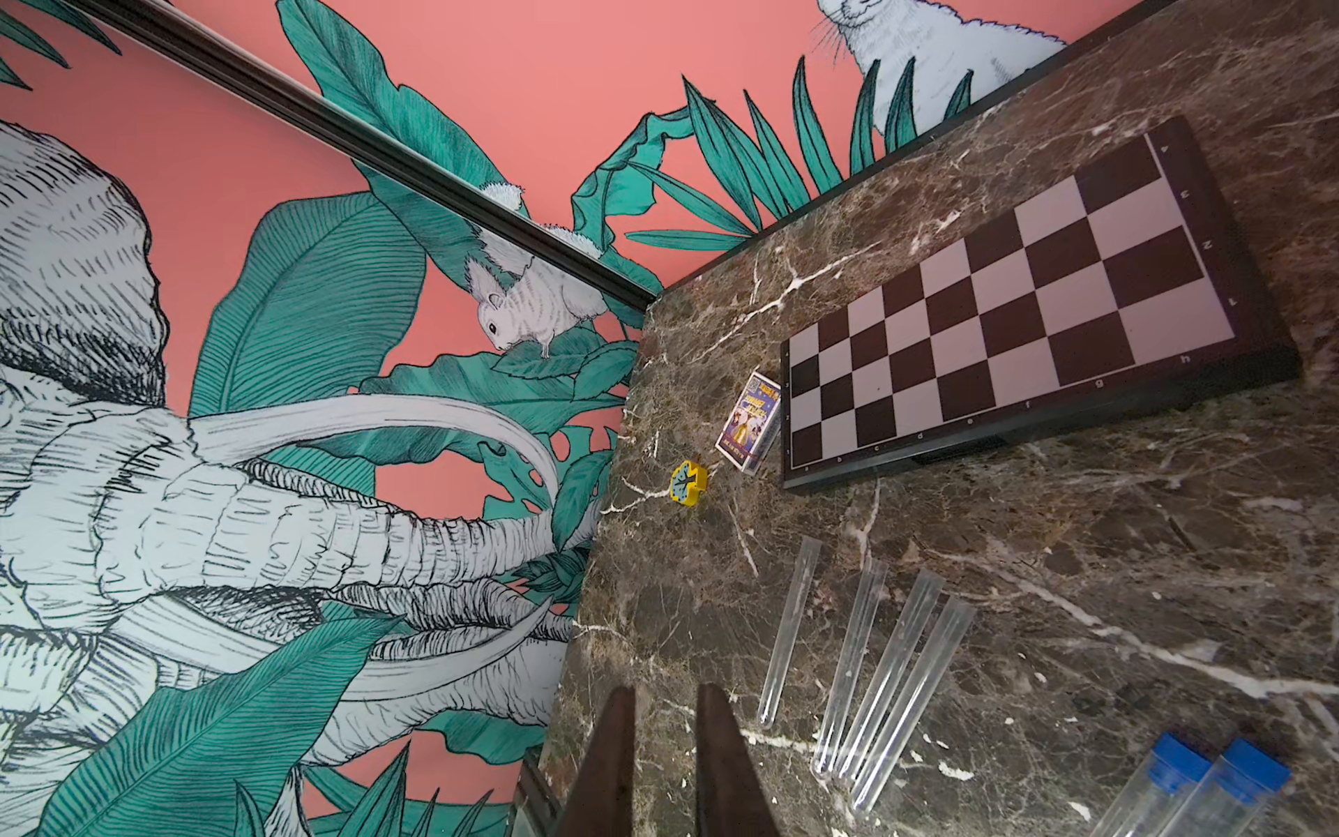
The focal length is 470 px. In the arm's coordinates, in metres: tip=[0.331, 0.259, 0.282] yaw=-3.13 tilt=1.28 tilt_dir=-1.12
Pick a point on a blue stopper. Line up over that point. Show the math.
Blue stopper: pixel (1178, 768)
Spot straight below the gripper: (1126, 742)
Gap right in the picture: about 0.017 m
Gap up in the picture: about -0.010 m
Picture right, in the arm's axes = (cos(yaw), sin(yaw)) = (cos(-3.13), sin(-3.13)) = (-1.000, -0.012)
Picture up, in the arm's axes = (-sin(yaw), cos(yaw)) = (0.012, -1.000)
Move = gap right * picture right + gap up * picture up = 0.017 * (-1.000, -0.012) + (-0.010) * (0.012, -1.000) = (-0.017, 0.010) m
Goal = tip + move = (0.331, 0.259) + (-0.017, 0.010) = (0.314, 0.269) m
Distance to move = sqrt((-0.017)^2 + 0.010^2) = 0.01972 m
Lined up before moving (within 0.02 m)? 0.01972 < 0.02, so yes
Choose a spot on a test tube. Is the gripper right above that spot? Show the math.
Test tube: pixel (811, 547)
Spot straight below the gripper: (1126, 742)
Gap right in the picture: about -0.153 m
Gap up in the picture: about 0.134 m
Picture right, in the arm's axes = (cos(yaw), sin(yaw)) = (cos(-3.13), sin(-3.13)) = (-1.000, -0.012)
Picture up, in the arm's axes = (-sin(yaw), cos(yaw)) = (0.012, -1.000)
Move = gap right * picture right + gap up * picture up = -0.153 * (-1.000, -0.012) + 0.134 * (0.012, -1.000) = (0.155, -0.132) m
Goal = tip + move = (0.331, 0.259) + (0.155, -0.132) = (0.486, 0.127) m
Distance to move = sqrt(0.155^2 + (-0.132)^2) = 0.204 m
Lined up (within 0.02 m)? 0.204 >= 0.02, so no
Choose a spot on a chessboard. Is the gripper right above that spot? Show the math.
Chessboard: pixel (1095, 312)
Spot straight below the gripper: (1126, 742)
Gap right in the picture: about 0.076 m (measured parallel to the ground, though from here the point appears left of the landing spot)
Gap up in the picture: about 0.186 m
Picture right, in the arm's axes = (cos(yaw), sin(yaw)) = (cos(-3.13), sin(-3.13)) = (-1.000, -0.012)
Picture up, in the arm's axes = (-sin(yaw), cos(yaw)) = (0.012, -1.000)
Move = gap right * picture right + gap up * picture up = 0.076 * (-1.000, -0.012) + 0.186 * (0.012, -1.000) = (-0.074, -0.187) m
Goal = tip + move = (0.331, 0.259) + (-0.074, -0.187) = (0.257, 0.072) m
Distance to move = sqrt((-0.074)^2 + (-0.187)^2) = 0.201 m
Lined up (within 0.02 m)? 0.201 >= 0.02, so no
